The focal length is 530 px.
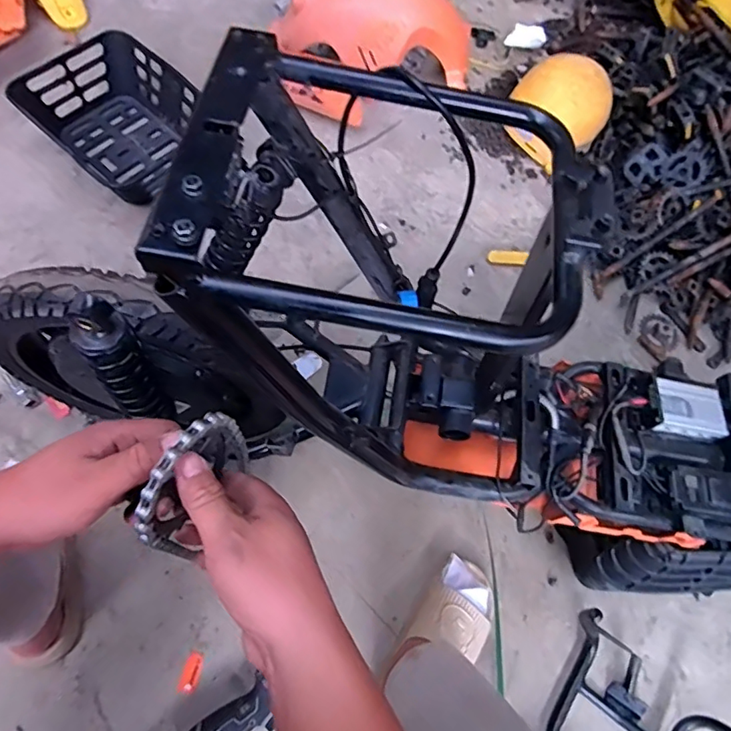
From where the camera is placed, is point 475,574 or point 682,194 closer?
point 475,574

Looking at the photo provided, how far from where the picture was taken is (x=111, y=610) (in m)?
0.761

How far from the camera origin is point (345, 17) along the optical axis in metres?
1.068

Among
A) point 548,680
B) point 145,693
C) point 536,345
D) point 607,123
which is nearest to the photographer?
point 536,345

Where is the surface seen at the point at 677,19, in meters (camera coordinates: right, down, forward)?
(0.723, -0.797, 1.233)

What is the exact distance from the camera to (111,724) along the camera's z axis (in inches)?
27.99

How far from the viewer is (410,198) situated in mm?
1115

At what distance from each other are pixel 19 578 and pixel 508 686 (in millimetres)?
709

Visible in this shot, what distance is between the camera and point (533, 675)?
2.665 ft

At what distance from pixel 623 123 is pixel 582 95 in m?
0.175

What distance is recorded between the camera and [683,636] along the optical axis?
0.861 m

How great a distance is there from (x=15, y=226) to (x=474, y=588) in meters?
1.023

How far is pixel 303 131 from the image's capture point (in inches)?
17.58

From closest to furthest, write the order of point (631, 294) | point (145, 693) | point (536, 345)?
point (536, 345)
point (145, 693)
point (631, 294)

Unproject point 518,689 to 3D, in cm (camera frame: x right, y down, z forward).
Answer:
(23.9, 50.8, 80.3)

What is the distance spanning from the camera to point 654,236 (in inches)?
41.77

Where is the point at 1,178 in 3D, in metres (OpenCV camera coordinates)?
(-0.702, -0.359, 1.032)

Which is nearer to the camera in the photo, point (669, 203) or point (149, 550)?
point (149, 550)

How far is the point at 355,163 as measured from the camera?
1.121m

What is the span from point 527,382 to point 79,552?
0.693 meters

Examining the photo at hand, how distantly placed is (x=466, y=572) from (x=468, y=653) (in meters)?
0.115

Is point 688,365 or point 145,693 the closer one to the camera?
point 145,693

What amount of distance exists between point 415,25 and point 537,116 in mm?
866
